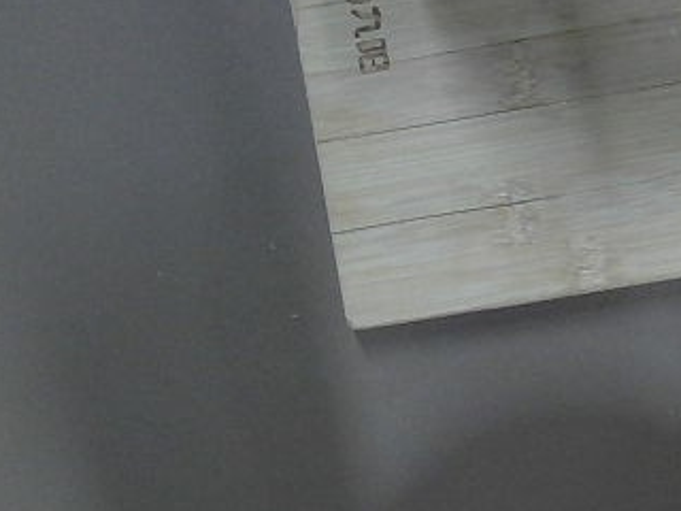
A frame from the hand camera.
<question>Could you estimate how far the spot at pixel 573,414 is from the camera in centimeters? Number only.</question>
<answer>34.0</answer>
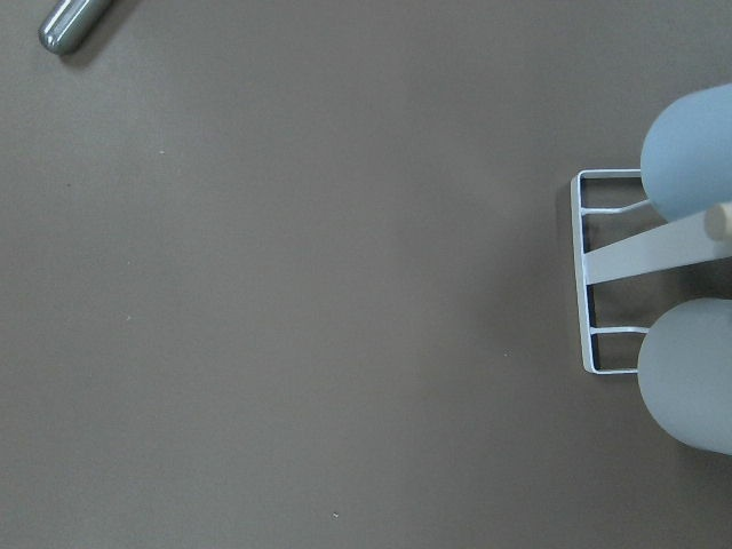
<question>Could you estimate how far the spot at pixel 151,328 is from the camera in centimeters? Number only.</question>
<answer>36.1</answer>
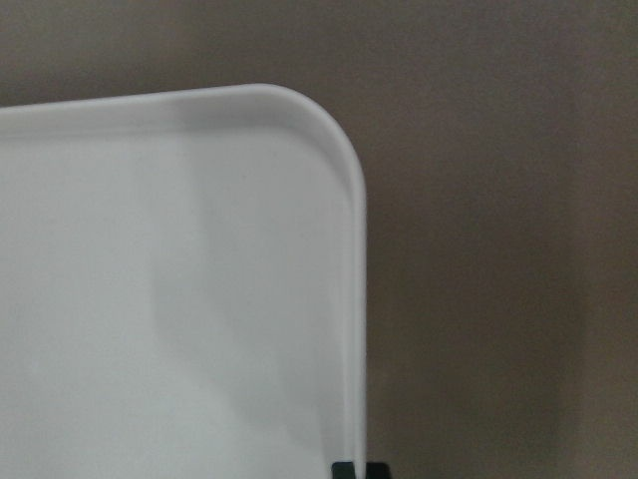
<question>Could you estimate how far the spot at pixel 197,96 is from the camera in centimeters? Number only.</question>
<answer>16.9</answer>
